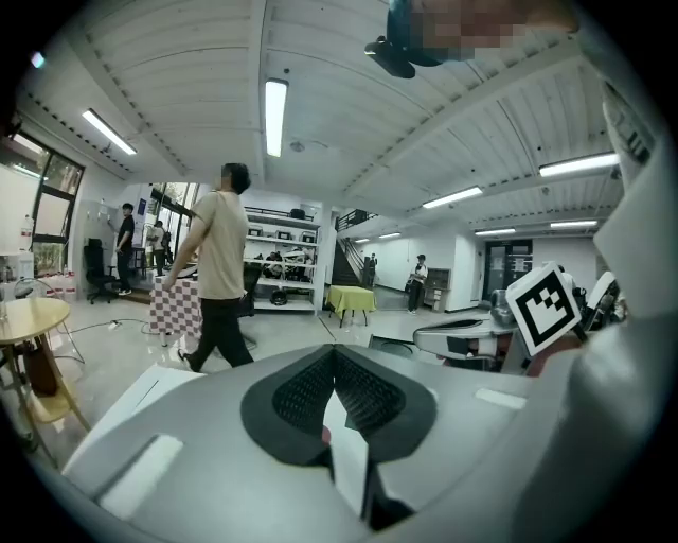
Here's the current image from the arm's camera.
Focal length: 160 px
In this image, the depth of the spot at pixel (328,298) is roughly 10.4 feet.
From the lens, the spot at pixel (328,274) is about 18.5 feet away.
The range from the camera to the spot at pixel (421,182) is 9.1 feet.
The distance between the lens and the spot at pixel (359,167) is 8.7 feet.
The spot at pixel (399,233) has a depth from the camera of 19.0 feet.
